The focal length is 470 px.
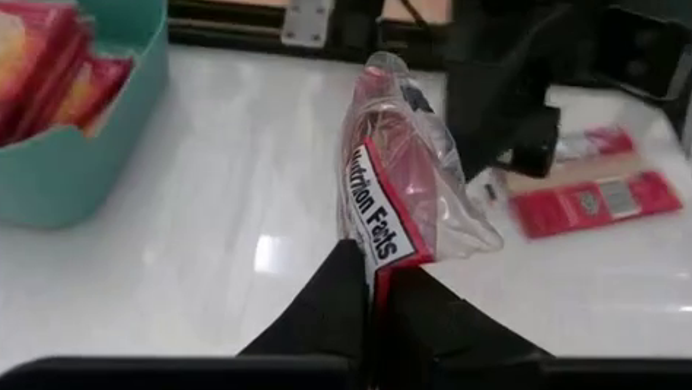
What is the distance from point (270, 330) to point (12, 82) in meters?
0.373

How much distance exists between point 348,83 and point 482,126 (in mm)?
314

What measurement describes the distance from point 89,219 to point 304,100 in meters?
0.233

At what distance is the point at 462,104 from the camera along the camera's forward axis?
20.5 centimetres

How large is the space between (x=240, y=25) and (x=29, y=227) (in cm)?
30.2

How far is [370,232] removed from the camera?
94 millimetres

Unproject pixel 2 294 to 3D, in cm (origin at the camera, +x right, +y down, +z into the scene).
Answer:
(-25.9, 7.5, 34.1)

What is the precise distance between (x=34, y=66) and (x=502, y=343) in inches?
15.93

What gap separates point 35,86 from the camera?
1.147ft

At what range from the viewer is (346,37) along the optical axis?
1.706 feet

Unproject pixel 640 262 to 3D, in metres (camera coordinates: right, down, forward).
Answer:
(0.250, 0.057, 0.416)

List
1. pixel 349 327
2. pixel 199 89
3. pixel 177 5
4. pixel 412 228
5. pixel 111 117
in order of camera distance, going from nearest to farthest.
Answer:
pixel 349 327 < pixel 412 228 < pixel 111 117 < pixel 199 89 < pixel 177 5

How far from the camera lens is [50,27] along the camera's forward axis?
1.202ft

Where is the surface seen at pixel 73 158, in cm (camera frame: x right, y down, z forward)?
(-19.3, -2.6, 32.3)

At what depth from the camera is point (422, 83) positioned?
515 millimetres

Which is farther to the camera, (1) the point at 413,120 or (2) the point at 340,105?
(2) the point at 340,105

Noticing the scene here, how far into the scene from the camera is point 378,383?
9.1 cm

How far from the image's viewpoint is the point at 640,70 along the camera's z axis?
0.773 ft

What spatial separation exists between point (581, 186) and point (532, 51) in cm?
26.8

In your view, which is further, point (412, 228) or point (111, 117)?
point (111, 117)

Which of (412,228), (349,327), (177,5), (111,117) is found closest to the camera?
(349,327)

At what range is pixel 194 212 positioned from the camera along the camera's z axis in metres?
0.399

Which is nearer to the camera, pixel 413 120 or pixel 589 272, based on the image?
pixel 413 120
